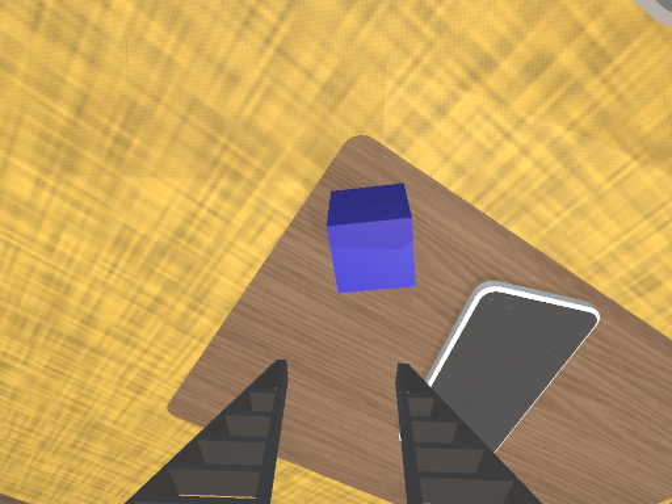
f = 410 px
The block located at (372, 238) sits 164 millimeters from the camera.
The distance from the camera to the spot at pixel (533, 242) is 201 millimeters.
From the viewpoint of this photo, the spot at pixel (534, 71) is 160 millimeters away.
Seen from the camera, the phone located at (507, 355) lies at a depth of 230 millimeters.
Between the spot at pixel (155, 412) and the spot at pixel (282, 108), the greater distance from the camera belongs to the spot at pixel (155, 412).
Of the spot at pixel (553, 403) and the spot at pixel (458, 19), the one farther from the camera is the spot at pixel (553, 403).
